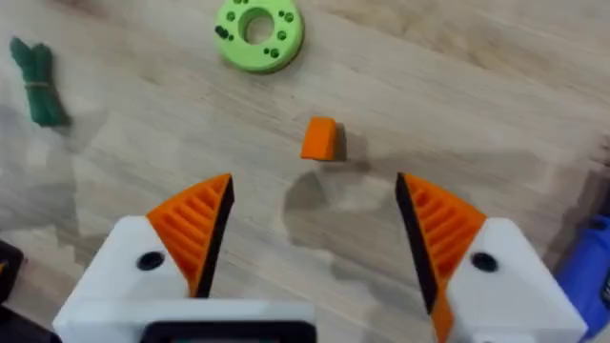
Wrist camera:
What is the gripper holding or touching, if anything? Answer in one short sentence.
The gripper is open and isn't holding anything.
From the camera, how far is point 249,291? Reply in plain English.
Estimated at 373 millimetres.
how far away is point 160,66 from the camera in this shot
Reply in plain English.
391 millimetres, roughly.
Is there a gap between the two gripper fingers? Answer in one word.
Yes
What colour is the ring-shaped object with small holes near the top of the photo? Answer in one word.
Green
Say the depth of the wood-grain table at pixel 457,87. Reply in plain English.
The camera is 348 millimetres from the wood-grain table at pixel 457,87.
